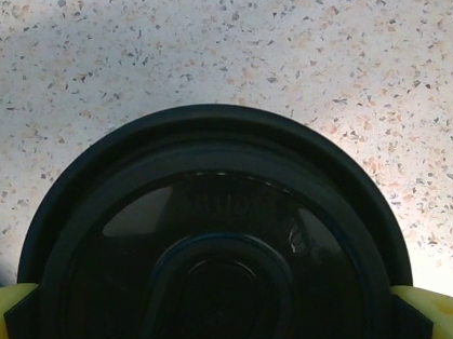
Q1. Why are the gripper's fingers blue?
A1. They're yellow and black, not blue

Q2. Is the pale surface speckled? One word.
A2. Yes

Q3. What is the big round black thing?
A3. A plastic lid

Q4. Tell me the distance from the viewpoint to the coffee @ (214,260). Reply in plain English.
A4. About 0.084 metres.

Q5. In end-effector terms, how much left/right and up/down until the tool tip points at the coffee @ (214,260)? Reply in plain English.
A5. Jog 0.000 metres to the right and 0.015 metres up.

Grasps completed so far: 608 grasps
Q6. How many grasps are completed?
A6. 608 grasps

